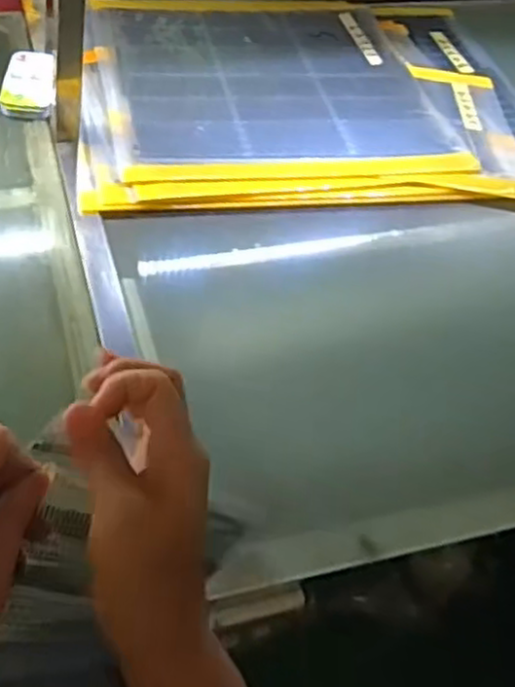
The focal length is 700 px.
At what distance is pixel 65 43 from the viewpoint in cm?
66.1

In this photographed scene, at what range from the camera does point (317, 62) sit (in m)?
0.952

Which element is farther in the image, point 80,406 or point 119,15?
point 119,15

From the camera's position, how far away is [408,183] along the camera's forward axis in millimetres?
849

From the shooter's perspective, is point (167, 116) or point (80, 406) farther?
point (167, 116)

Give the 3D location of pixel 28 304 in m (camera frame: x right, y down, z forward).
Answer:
(-0.217, -0.036, 0.655)

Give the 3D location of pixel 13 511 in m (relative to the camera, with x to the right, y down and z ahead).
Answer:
(-0.117, 0.078, 0.346)

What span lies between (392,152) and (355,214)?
0.744 ft

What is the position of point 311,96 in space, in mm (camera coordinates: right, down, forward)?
(72, -321, 900)

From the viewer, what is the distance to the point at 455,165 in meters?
0.853

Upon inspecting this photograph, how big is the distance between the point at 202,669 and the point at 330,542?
27.9 centimetres

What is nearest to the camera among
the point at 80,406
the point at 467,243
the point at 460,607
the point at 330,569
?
the point at 80,406

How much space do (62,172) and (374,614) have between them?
504 mm

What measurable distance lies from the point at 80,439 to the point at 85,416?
0.034 feet

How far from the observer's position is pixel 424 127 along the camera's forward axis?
0.916 m

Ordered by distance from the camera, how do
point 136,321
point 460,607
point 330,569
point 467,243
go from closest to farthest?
1. point 330,569
2. point 136,321
3. point 460,607
4. point 467,243

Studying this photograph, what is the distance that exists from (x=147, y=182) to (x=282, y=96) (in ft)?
0.839

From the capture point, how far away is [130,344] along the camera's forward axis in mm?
655

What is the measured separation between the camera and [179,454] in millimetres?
359

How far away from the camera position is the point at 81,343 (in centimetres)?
64.5

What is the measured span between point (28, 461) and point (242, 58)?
2.382 ft

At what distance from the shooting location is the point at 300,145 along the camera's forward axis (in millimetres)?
847
